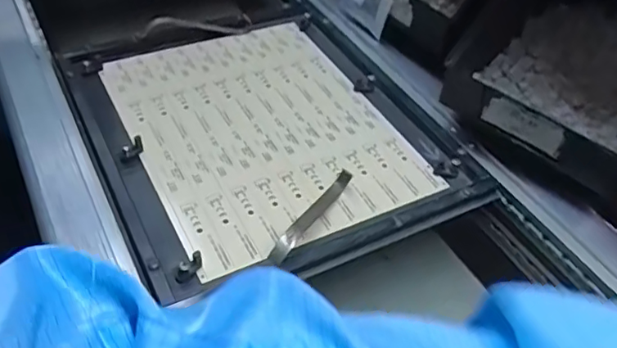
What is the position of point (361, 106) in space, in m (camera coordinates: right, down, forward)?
(0.047, -0.061, 0.507)

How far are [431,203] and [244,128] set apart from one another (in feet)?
0.546

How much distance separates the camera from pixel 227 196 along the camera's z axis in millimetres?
420

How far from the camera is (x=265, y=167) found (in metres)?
0.446

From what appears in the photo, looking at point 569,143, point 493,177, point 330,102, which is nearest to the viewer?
point 569,143

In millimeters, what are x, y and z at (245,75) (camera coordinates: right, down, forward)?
(-59, -93, 524)

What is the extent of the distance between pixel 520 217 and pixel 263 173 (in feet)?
0.662

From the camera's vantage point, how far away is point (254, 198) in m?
0.423

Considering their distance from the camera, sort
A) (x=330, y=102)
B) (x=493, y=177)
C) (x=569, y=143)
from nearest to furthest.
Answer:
(x=569, y=143)
(x=493, y=177)
(x=330, y=102)

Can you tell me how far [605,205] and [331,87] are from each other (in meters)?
0.245

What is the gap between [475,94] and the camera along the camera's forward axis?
17.13 inches

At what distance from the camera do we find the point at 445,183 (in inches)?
17.86

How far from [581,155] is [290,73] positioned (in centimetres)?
25.9

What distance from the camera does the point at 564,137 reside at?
40.5 cm

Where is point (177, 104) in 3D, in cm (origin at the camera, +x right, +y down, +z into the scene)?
(-11.7, -6.2, 49.0)

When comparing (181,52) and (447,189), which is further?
(181,52)

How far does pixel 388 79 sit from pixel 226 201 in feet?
0.658

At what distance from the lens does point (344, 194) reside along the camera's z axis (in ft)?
1.417

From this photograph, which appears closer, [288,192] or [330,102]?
[288,192]

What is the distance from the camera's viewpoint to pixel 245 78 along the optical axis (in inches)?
20.52

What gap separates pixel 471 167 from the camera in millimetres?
451

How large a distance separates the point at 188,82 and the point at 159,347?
0.372 metres

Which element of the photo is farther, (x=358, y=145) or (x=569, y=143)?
(x=358, y=145)
